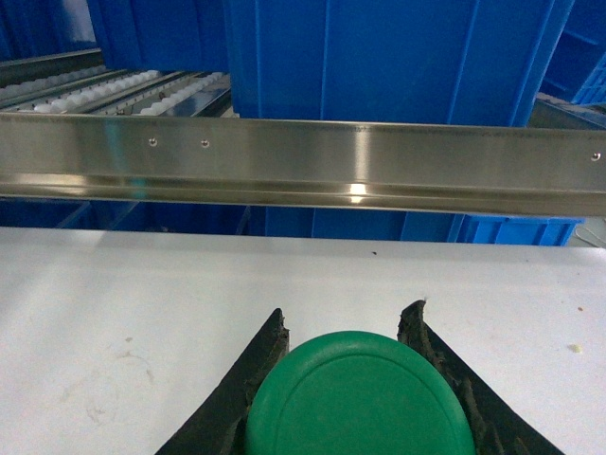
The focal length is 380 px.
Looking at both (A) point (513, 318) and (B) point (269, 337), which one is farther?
(A) point (513, 318)

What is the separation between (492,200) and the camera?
16.39 inches

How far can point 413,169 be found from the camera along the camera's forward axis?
1.290 feet

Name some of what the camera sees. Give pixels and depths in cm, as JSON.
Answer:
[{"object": "round green plastic button cap", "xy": [360, 398], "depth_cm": 6.7}]

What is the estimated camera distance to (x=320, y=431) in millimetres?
63

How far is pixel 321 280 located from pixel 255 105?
8.21 inches

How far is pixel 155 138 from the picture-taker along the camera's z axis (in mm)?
389

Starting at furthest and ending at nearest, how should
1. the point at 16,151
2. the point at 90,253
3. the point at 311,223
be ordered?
the point at 311,223 > the point at 90,253 > the point at 16,151

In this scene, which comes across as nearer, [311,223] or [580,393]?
[580,393]

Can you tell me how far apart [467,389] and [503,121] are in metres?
0.402

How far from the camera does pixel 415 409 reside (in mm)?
64

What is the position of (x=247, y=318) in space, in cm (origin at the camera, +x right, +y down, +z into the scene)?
(-6.7, 8.8, 41.0)

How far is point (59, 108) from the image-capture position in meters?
0.537

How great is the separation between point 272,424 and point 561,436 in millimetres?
367

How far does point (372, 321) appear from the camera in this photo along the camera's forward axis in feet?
1.349

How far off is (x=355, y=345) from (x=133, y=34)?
0.924 meters

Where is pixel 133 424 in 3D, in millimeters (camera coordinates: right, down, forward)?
(-148, 159, 322)

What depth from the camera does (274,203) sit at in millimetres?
425
